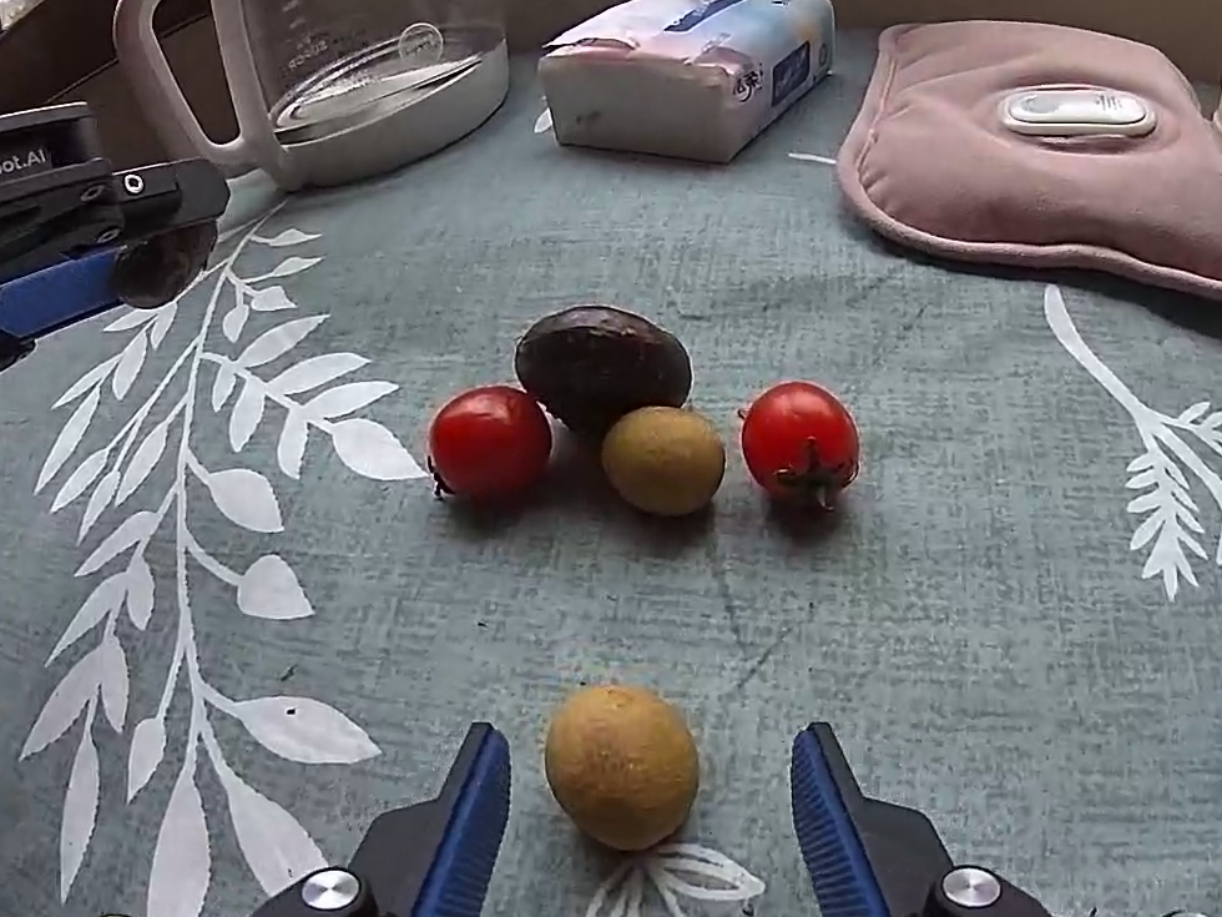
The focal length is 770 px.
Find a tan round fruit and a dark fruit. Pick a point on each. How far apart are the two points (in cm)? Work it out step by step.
Tan round fruit: at (621, 761), depth: about 12.1 cm
Dark fruit: at (592, 362), depth: about 17.0 cm
Gap across the image: about 7.7 cm
Depth gap = 17.0 - 12.1 = 4.9 cm
Total distance = sqrt(gap across the image^2 + depth gap^2) = sqrt(7.7^2 + 4.9^2) = 9.1 cm
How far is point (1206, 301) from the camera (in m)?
0.188
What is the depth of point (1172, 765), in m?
0.119
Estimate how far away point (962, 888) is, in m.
0.073
